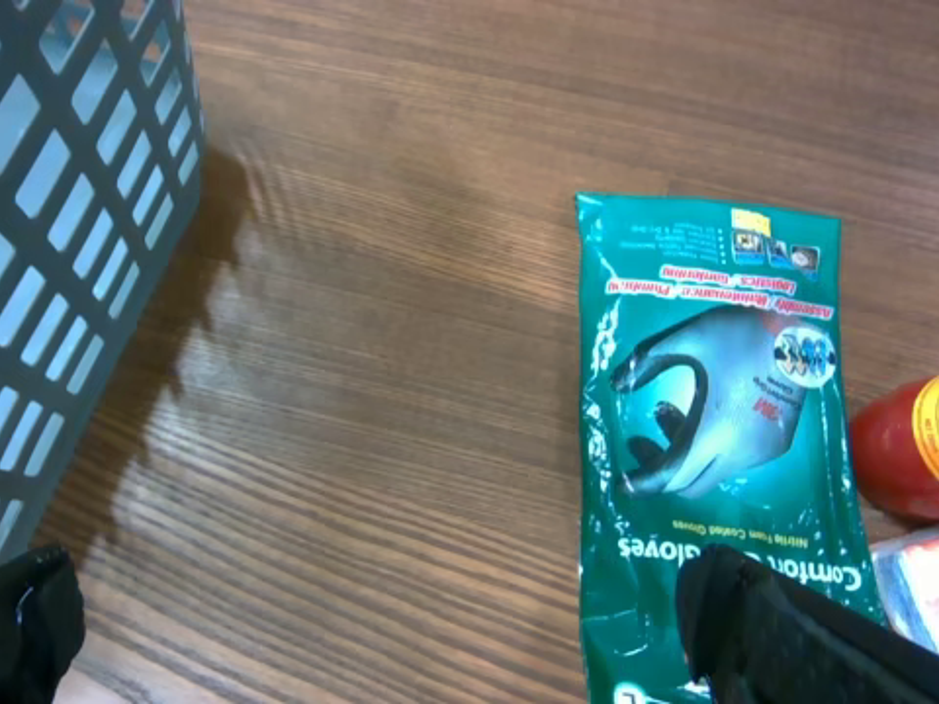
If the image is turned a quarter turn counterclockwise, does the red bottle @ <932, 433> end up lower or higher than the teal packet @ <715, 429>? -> higher
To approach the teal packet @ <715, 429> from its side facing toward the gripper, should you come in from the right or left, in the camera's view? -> left
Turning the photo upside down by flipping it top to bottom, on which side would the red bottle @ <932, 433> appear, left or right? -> right
